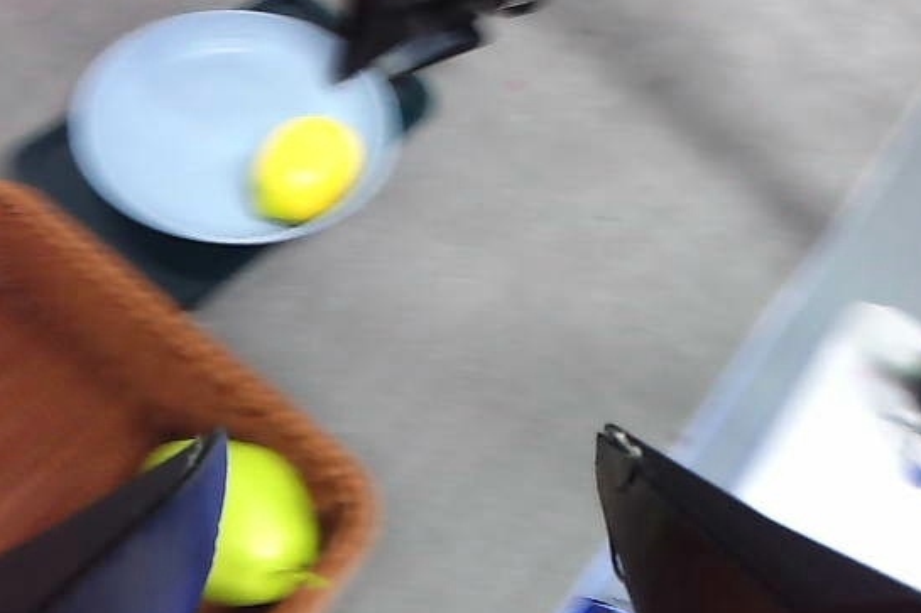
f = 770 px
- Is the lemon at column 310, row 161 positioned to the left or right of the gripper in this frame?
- Left.
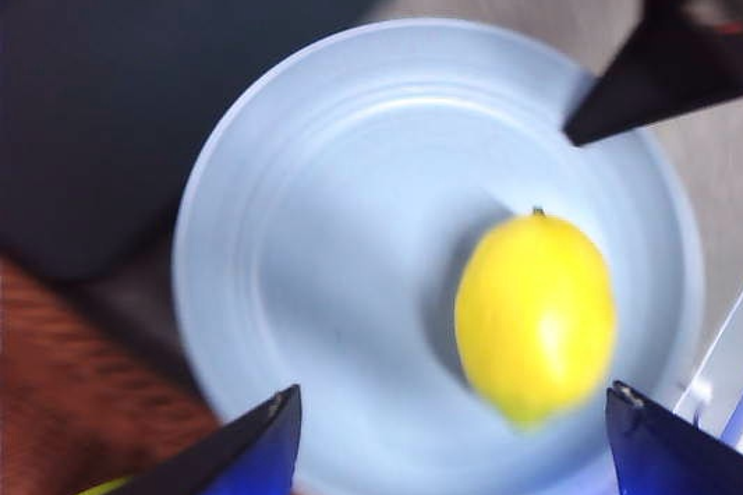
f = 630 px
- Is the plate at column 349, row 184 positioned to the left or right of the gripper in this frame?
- Left.
